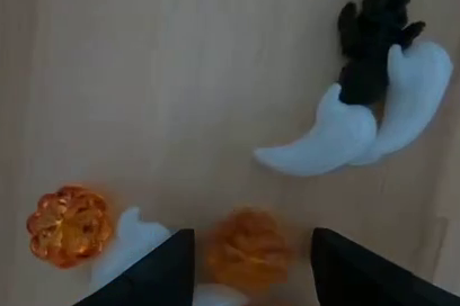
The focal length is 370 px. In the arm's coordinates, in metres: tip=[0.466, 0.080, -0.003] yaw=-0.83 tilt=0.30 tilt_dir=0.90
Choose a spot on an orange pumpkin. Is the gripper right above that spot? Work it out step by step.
Orange pumpkin: pixel (246, 248)
Where the gripper would land: (252, 243)
Gap right in the image ≈ -0.001 m
Gap up in the image ≈ 0.000 m
Image right, in the arm's axes = (cos(yaw), sin(yaw)) = (cos(-0.83), sin(-0.83)) = (0.675, -0.738)
Image up, in the arm's axes = (-sin(yaw), cos(yaw)) = (0.738, 0.675)
Move = gap right × image right + gap up × image up = -0.001 × (0.675, -0.738) + 0.000 × (0.738, 0.675) = (-0.001, 0.001) m
New position = tip + move = (0.466, 0.080) + (-0.001, 0.001) = (0.465, 0.081) m
Distance to move = √((-0.001)² + 0.001²) = 0.001 m
Lined up (within 0.02 m)? 0.001 < 0.02, so yes
